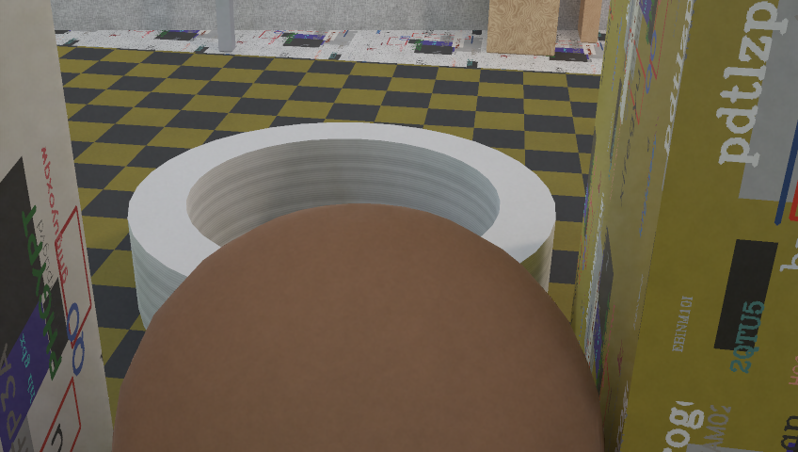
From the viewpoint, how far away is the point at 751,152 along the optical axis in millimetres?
96

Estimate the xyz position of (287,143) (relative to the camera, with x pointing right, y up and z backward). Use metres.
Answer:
(-0.031, 0.023, -0.255)

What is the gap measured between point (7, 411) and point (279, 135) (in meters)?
0.153

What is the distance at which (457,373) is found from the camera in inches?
3.97

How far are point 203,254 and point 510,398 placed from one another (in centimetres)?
10.9

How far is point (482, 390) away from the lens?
0.332ft

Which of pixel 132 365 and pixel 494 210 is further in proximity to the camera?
pixel 494 210

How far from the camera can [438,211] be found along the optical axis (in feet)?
0.850

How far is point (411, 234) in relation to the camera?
114mm

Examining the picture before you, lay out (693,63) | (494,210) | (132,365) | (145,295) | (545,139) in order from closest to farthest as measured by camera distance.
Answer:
(693,63) → (132,365) → (145,295) → (494,210) → (545,139)

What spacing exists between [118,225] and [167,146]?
61 mm

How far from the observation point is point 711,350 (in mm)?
107

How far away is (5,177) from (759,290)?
0.302 ft

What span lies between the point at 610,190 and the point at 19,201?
3.61 inches

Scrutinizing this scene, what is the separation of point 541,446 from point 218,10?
2.582 m

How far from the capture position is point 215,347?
0.341ft

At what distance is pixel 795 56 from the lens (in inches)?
3.60

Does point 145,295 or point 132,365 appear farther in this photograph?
point 145,295

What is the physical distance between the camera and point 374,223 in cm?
11.5

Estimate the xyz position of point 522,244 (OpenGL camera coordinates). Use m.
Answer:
(0.027, -0.004, -0.204)

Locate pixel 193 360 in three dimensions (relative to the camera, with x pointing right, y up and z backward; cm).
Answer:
(-2.3, -1.5, -10.5)

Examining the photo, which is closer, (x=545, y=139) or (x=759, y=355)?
(x=759, y=355)

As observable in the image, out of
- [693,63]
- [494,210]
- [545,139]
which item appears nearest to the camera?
[693,63]
